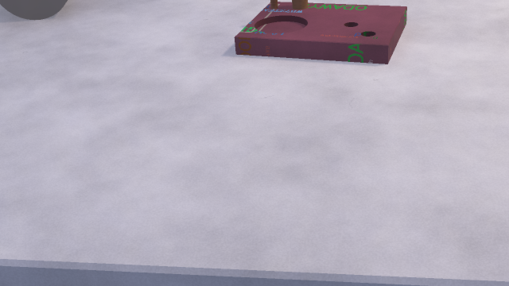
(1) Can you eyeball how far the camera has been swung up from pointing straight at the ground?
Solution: 61°
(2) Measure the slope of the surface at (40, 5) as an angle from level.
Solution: 90°
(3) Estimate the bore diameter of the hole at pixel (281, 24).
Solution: 4 centimeters
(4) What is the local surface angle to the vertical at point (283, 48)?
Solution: 0°
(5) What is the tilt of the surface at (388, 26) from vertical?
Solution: 90°
